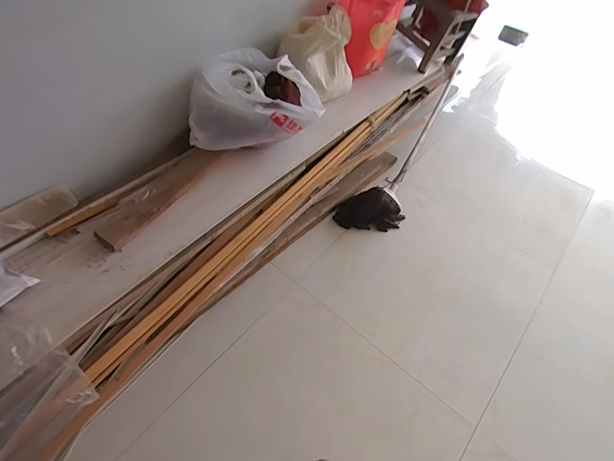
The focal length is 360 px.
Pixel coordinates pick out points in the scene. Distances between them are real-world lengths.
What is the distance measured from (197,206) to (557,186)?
1.746 metres

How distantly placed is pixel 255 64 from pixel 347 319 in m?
0.987

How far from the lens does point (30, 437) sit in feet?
2.900

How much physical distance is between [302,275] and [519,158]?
4.527ft

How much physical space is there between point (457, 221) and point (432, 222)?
0.425 ft

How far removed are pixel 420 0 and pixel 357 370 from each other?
70.30 inches

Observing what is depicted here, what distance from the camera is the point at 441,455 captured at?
1.142 meters

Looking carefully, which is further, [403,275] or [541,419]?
[403,275]

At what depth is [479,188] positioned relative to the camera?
1882 millimetres

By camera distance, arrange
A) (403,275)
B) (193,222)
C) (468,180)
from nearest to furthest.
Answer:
(193,222), (403,275), (468,180)

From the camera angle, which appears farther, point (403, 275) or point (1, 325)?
point (403, 275)

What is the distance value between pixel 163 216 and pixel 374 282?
0.861m

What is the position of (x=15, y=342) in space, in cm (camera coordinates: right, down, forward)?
(-67.4, 26.0, 83.1)

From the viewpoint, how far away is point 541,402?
3.987 ft

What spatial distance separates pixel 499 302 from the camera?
1457 mm

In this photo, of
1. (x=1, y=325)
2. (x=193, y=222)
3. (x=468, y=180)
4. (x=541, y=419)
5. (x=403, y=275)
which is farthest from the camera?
(x=468, y=180)

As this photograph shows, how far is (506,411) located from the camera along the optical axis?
122.4cm

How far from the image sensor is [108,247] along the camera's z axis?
3.240ft

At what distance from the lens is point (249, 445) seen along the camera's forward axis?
1193 mm

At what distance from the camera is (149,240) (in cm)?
101.8

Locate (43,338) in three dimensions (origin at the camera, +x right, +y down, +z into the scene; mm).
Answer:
(-618, 253, 841)

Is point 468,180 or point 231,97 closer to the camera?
point 231,97

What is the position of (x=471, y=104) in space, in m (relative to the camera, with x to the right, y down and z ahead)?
(1.050, -0.806, 2.296)
